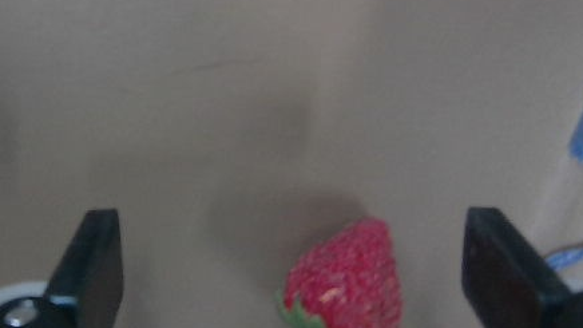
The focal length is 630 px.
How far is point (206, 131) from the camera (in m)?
0.168
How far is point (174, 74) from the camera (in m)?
0.164
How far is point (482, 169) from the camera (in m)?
0.178
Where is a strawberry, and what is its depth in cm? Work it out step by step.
Location: (340, 297)
Endpoints: (305, 253), (400, 316)
Span in pixels = sqrt((400 - 305)^2 + (316 - 253)^2) = 114 px
Physical span ≈ 2.9 cm
Distance from the camera = focal length * physical span / span in pixels = 630 * 2.9 / 114 = 16.0 cm
